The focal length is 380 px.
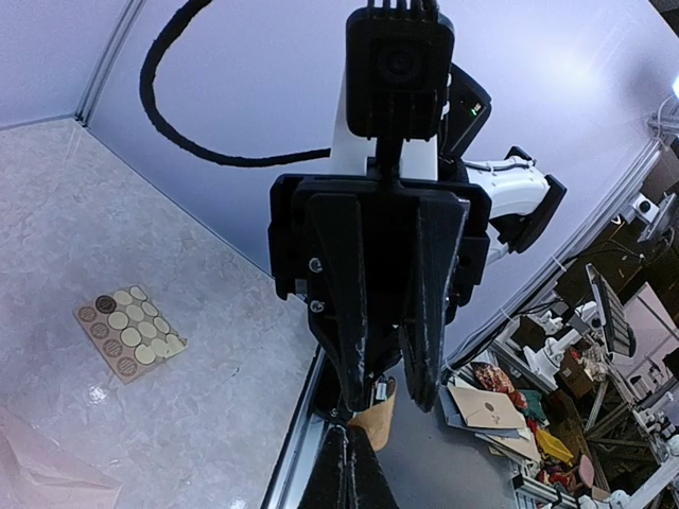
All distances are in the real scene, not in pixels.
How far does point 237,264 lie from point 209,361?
0.764 ft

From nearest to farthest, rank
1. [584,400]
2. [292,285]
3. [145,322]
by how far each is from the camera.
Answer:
[292,285], [145,322], [584,400]

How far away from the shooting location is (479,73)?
57.5 cm

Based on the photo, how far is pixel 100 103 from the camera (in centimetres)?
69.4

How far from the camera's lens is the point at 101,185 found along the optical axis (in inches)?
21.98

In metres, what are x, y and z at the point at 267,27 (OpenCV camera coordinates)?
(-0.133, -0.418, 0.592)

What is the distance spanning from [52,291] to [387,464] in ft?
1.703

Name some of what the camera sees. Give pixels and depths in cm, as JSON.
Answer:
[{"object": "small round tan sticker", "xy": [131, 337], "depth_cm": 39.1}]

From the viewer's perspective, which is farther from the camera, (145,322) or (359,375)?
(145,322)

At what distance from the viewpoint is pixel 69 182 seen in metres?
0.506

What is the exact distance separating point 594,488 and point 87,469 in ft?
9.068

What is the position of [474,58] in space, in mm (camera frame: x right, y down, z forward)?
(234, -342, 565)

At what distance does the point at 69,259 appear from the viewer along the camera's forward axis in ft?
1.350

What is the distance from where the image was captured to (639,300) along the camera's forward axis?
324.3 centimetres

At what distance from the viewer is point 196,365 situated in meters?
0.440

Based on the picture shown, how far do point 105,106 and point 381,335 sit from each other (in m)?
0.861

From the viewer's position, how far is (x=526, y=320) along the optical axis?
4.034 ft

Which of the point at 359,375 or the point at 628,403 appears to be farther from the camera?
the point at 628,403
